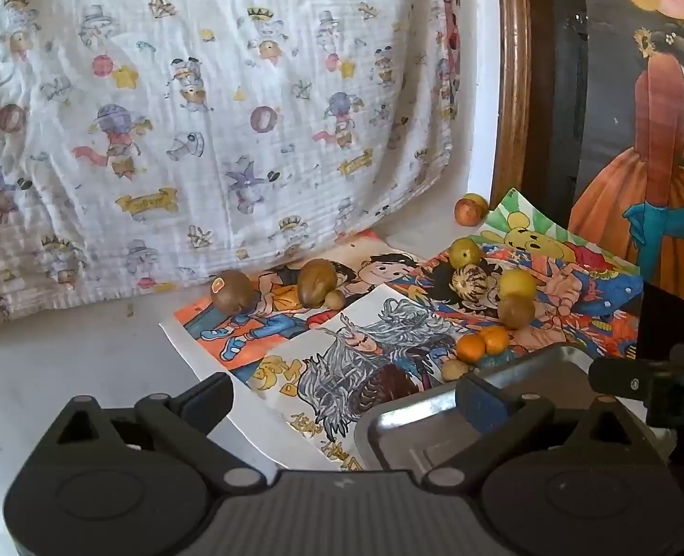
Operator: Compute the depth of the white desk near column 59, row 379 in camera coordinates.
(a) 50 cm (b) 33 cm
Robot: b
Operator: So how far away from us is the patterned cloth near column 177, row 106 in this picture?
(a) 20 cm (b) 53 cm (c) 12 cm (d) 33 cm
Robot: d
Operator: Check whether the distance from the camera to the larger brown fruit near column 317, row 281 exceeds 28 cm.
(a) No (b) Yes
Robot: b
